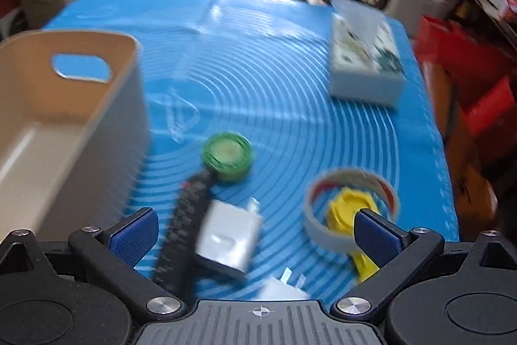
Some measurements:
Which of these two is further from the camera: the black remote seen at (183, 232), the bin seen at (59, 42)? bin
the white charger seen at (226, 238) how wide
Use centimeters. 4.4
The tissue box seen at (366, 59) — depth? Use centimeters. 36.0
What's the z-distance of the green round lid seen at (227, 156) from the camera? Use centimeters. 30.1
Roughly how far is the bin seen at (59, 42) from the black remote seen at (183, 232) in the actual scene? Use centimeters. 23.2
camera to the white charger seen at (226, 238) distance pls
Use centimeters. 23.7
